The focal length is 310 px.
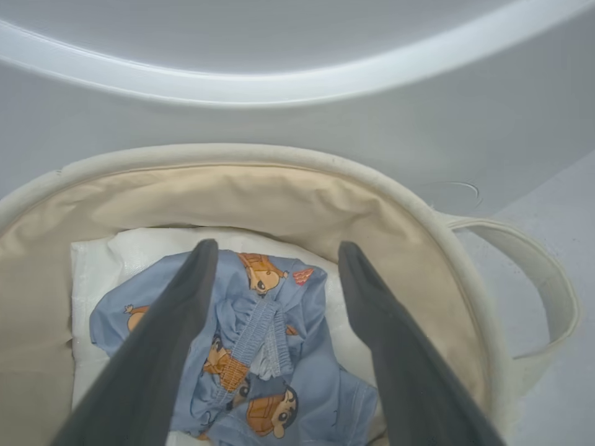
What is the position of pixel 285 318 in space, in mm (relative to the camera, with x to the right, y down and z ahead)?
(-11, 77, 247)

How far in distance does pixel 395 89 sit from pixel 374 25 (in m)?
0.037

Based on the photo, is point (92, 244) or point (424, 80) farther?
point (92, 244)

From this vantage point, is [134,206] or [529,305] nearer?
[134,206]

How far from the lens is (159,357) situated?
0.069 meters

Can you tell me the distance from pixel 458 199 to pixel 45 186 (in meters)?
0.357

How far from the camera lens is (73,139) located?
0.200 meters

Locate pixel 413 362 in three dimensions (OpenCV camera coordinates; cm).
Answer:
(2.5, 3.0, 6.8)

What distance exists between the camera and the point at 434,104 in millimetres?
192

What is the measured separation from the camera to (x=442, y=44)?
0.169 metres

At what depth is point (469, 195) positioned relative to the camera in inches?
12.61

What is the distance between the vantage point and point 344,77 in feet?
0.605

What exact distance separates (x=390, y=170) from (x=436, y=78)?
96 millimetres

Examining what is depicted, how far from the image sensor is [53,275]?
0.704ft

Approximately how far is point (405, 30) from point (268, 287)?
19.6 cm

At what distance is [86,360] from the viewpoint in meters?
0.220
